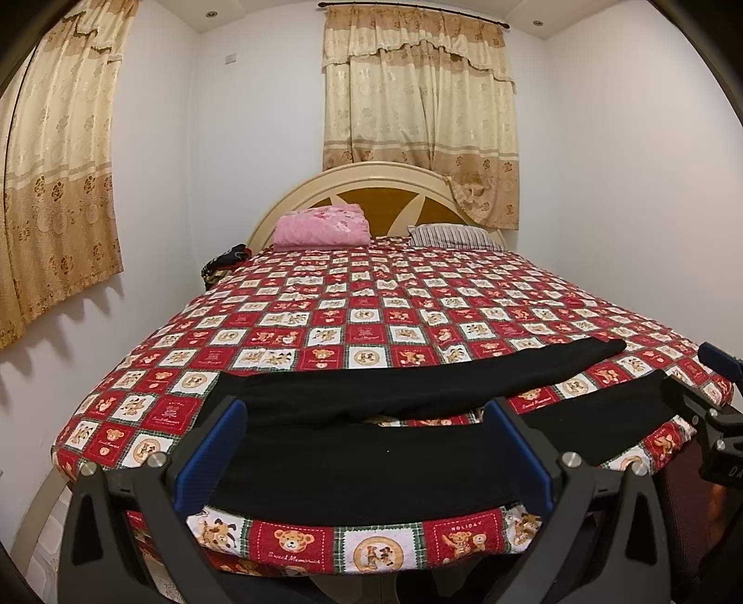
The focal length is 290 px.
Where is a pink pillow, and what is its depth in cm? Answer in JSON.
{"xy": [329, 227], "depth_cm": 159.1}
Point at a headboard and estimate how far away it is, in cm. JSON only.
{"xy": [395, 196], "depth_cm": 186.1}
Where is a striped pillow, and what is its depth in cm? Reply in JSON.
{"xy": [424, 235], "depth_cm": 168.7}
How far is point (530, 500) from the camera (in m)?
0.066
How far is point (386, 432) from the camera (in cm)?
36.8
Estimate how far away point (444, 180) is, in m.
1.817
